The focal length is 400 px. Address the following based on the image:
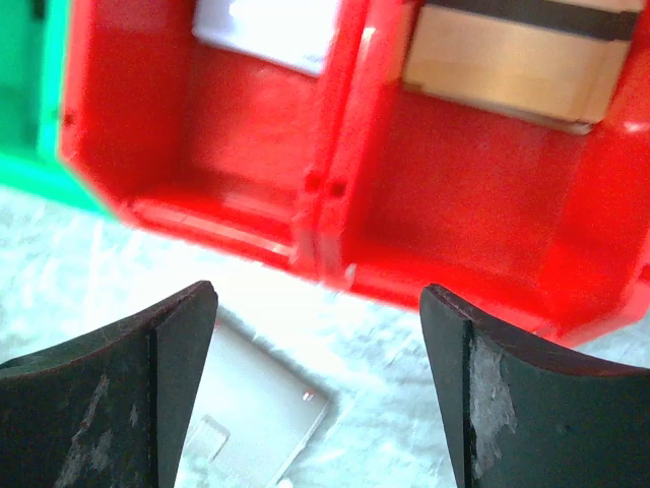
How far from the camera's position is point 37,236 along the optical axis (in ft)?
0.937

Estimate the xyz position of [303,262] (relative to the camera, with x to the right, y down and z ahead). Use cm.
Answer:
(-1.4, 1.0, 18.7)

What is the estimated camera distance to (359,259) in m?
0.195

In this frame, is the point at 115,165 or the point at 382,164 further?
the point at 382,164

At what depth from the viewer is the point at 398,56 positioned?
16.6 cm

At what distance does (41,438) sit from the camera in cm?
6.1

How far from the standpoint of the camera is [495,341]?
0.085 m

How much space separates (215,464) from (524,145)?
293mm

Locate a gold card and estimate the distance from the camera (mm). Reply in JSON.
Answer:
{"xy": [508, 57], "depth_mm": 190}

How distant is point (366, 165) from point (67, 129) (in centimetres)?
13.0

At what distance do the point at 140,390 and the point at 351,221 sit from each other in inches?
4.06

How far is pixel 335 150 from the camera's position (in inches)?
5.86

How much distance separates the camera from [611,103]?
0.185 metres

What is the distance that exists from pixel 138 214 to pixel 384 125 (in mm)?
135

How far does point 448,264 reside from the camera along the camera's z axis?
0.220 meters

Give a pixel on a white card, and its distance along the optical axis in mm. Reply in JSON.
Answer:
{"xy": [268, 24], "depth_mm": 202}

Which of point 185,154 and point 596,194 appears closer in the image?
point 596,194

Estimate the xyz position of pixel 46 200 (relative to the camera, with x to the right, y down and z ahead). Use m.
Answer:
(-0.202, -0.028, 0.278)

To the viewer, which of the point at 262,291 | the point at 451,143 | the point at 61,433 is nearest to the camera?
the point at 61,433
